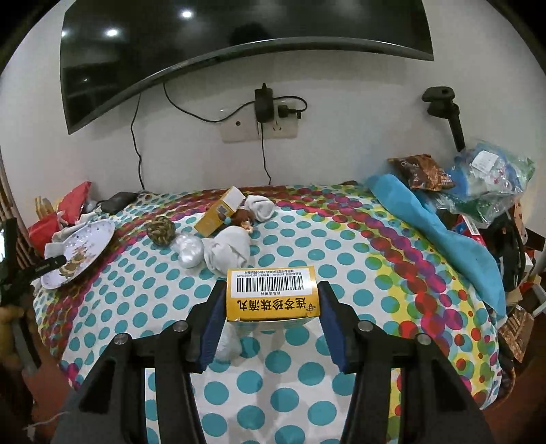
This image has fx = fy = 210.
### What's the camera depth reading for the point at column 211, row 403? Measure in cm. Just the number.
13.7

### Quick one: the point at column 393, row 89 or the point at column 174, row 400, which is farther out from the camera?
point at column 393, row 89

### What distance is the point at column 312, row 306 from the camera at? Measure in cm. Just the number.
10.3

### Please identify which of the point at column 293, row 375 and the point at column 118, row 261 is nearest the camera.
point at column 293, row 375

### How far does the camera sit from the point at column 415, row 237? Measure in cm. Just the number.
28.2

